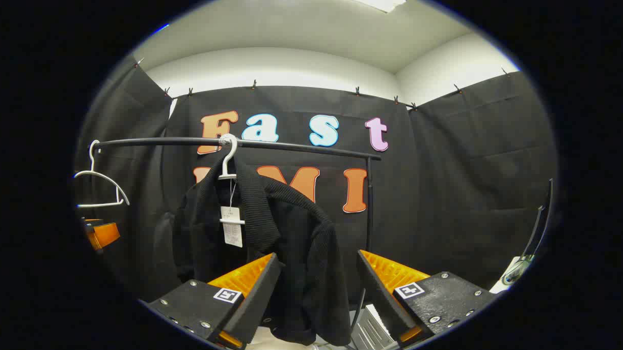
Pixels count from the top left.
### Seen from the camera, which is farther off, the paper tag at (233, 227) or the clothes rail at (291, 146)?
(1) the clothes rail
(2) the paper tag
(1) the clothes rail

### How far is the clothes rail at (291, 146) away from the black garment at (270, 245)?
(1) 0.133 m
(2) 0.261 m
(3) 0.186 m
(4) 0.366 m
(2) 0.261 m

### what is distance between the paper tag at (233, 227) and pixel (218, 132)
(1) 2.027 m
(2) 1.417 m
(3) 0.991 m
(3) 0.991 m

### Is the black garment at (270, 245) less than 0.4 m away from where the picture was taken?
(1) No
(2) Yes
(2) Yes

